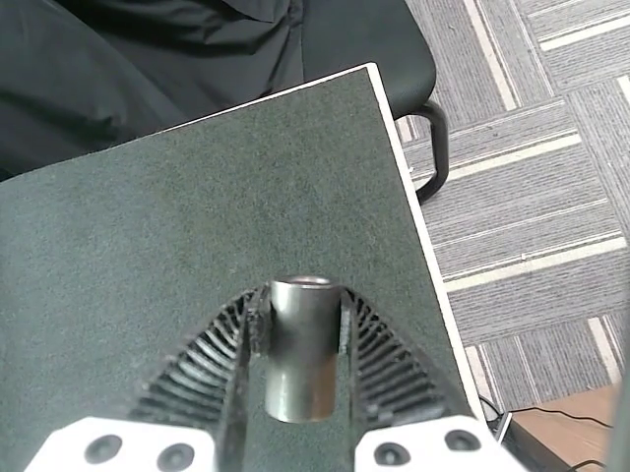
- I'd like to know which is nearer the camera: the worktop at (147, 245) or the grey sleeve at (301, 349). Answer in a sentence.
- Comparing the worktop at (147, 245) and the grey sleeve at (301, 349), the smaller distance from the camera belongs to the grey sleeve.
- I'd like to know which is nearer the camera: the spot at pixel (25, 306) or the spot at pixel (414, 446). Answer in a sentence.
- Comparing the spot at pixel (25, 306) and the spot at pixel (414, 446), the smaller distance from the camera belongs to the spot at pixel (414, 446).
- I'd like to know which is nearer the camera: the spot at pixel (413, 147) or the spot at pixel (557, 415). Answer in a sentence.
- Comparing the spot at pixel (413, 147) and the spot at pixel (557, 415), the smaller distance from the camera belongs to the spot at pixel (557, 415).
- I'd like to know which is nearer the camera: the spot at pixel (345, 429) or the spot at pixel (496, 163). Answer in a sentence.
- Comparing the spot at pixel (345, 429) and the spot at pixel (496, 163), the smaller distance from the camera belongs to the spot at pixel (345, 429).
